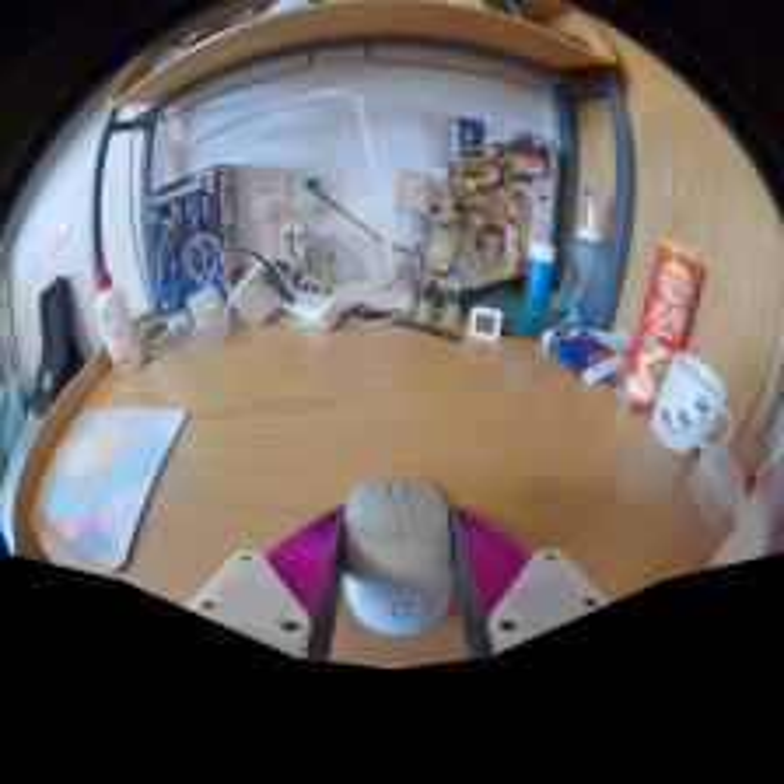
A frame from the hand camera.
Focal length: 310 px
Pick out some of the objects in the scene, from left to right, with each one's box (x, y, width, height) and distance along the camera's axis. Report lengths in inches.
1. white power adapter: [186, 287, 38, 45]; 17.3 in
2. white power adapter: [231, 266, 53, 60]; 16.9 in
3. white power adapter: [284, 298, 59, 31]; 16.2 in
4. robot figurine: [416, 178, 53, 151]; 15.3 in
5. small white square clock: [469, 304, 35, 36]; 16.4 in
6. blue cylindrical bottle: [525, 242, 31, 62]; 17.5 in

